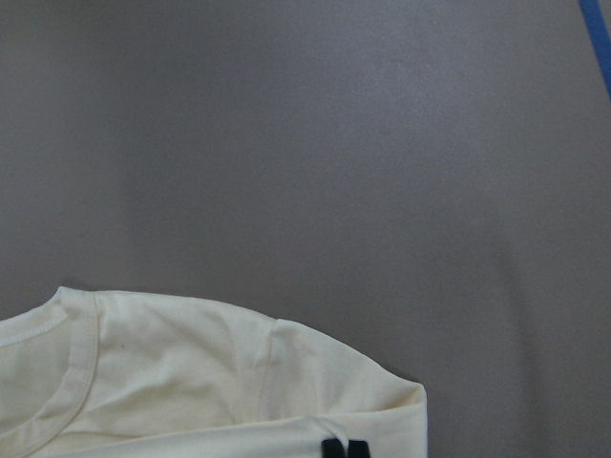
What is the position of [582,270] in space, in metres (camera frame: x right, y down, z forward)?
(0.146, 0.023, 0.233)

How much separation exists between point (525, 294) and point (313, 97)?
16.5 cm

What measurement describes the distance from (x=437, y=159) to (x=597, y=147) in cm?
8.5

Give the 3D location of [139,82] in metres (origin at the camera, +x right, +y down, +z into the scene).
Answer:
(-0.109, -0.095, 0.289)

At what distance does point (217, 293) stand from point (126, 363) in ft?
0.221

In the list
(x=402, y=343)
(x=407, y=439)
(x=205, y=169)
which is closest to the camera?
(x=407, y=439)

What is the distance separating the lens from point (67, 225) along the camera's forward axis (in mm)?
282

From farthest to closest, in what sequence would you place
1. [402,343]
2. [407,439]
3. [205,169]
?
[205,169]
[402,343]
[407,439]

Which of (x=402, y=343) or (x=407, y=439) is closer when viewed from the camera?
(x=407, y=439)

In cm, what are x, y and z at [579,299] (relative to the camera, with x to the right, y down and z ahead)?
(14.3, 3.8, 23.2)

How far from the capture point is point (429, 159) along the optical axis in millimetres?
253

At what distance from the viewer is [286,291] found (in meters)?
0.254

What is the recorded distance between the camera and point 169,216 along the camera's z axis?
27.2 centimetres

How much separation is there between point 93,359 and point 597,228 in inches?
11.60

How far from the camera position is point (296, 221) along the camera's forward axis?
0.259 metres

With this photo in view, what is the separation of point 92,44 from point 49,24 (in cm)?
3.9

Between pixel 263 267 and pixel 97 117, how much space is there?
0.494 feet

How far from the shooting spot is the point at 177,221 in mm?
271

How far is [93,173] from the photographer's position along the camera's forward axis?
284 mm

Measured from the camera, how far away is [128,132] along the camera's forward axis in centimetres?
28.5

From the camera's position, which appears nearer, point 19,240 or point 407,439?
point 407,439

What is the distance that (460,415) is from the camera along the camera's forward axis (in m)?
0.232
